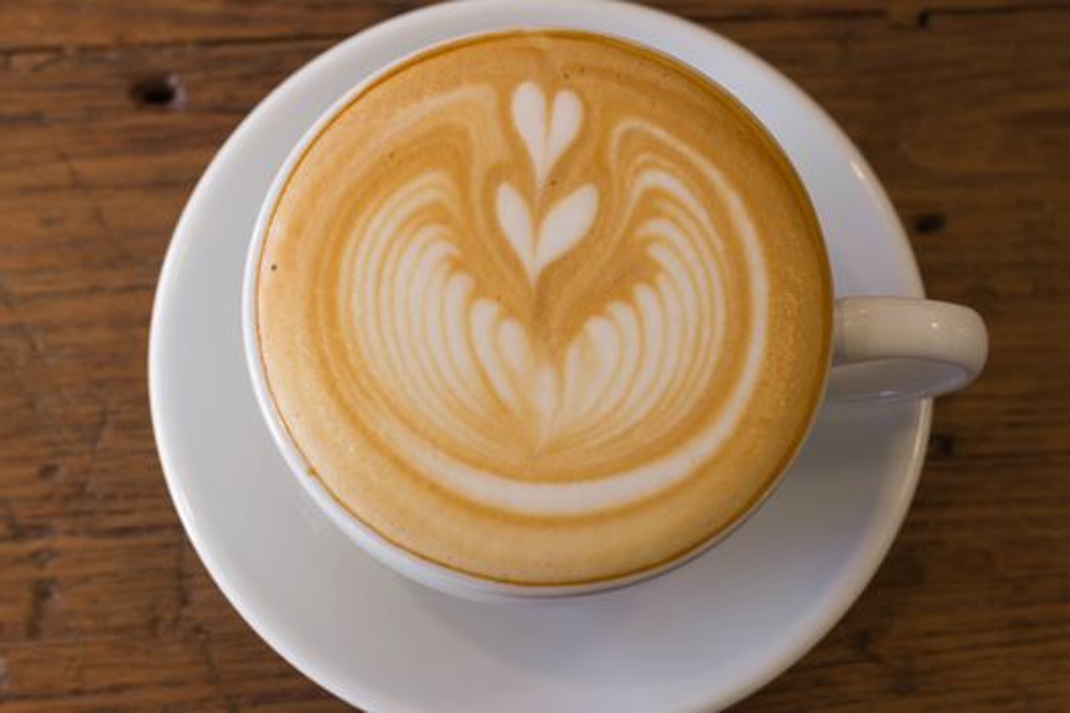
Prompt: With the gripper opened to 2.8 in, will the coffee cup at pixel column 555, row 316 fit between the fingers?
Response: no

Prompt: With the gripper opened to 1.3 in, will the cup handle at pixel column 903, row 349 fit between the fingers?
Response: yes

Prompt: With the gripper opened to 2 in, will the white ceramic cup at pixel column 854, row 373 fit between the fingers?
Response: no

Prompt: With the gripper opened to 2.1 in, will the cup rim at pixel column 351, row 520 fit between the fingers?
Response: no

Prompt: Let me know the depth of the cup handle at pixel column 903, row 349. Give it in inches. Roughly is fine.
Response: 10 in

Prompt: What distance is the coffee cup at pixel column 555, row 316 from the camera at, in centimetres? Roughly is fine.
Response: 26 cm

